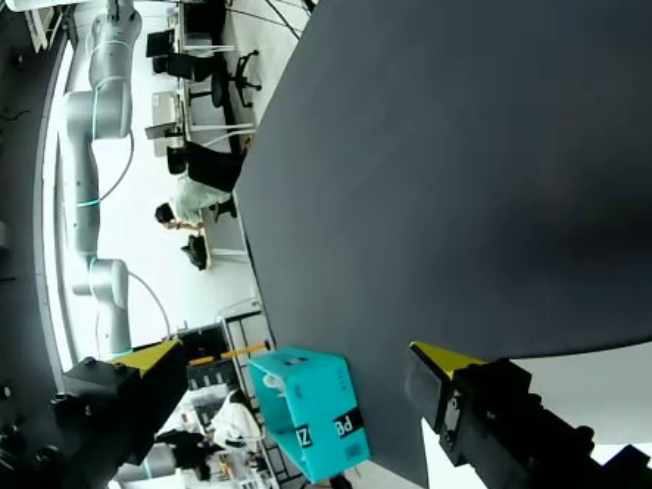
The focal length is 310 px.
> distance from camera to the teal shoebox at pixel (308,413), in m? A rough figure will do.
approx. 0.6 meters
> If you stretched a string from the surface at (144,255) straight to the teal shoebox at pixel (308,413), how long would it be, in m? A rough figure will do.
approx. 3.1 meters
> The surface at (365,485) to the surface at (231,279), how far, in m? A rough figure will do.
approx. 2.7 meters
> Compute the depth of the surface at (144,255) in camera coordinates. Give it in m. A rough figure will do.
approx. 3.0 meters
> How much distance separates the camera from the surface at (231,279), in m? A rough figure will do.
approx. 3.4 meters
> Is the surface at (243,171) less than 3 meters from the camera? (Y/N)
Y
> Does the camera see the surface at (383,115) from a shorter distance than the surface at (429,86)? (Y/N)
N
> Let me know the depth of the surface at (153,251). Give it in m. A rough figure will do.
approx. 3.1 meters
